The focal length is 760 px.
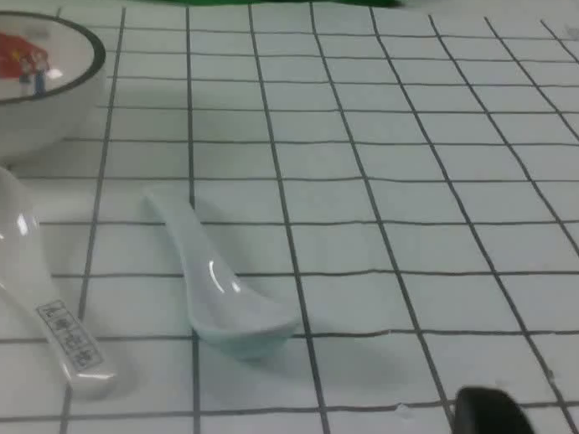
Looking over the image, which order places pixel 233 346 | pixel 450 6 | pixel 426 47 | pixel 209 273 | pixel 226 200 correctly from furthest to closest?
1. pixel 450 6
2. pixel 426 47
3. pixel 226 200
4. pixel 209 273
5. pixel 233 346

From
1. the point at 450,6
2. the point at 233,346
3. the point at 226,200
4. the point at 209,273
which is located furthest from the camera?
the point at 450,6

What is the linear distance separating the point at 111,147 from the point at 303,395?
21.2cm

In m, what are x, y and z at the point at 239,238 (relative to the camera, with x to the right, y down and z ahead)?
(-0.026, 0.011, 0.390)

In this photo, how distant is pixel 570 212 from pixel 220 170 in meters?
0.201

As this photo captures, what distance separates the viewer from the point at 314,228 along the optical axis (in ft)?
1.318

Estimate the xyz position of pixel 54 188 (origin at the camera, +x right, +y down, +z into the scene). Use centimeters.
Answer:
(-12.7, -1.6, 41.1)

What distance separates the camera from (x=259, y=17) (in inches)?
24.72

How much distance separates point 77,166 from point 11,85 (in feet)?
0.233

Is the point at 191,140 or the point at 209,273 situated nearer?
the point at 209,273

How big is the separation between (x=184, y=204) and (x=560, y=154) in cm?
24.7

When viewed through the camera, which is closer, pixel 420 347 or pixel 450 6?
pixel 420 347

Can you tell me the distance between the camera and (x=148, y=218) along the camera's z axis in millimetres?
397

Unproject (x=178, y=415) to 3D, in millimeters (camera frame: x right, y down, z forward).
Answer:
(-43, 78, 294)

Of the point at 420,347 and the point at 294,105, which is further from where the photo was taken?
the point at 294,105

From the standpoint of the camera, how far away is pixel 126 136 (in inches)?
18.16

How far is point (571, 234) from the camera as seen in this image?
0.417 metres

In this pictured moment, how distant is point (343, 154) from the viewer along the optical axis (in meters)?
0.466

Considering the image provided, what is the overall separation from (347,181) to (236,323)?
0.138m

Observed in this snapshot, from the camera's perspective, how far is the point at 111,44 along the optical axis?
0.561 metres

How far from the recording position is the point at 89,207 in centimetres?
40.0

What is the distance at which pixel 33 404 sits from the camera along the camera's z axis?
0.293 meters

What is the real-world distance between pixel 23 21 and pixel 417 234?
0.262 metres
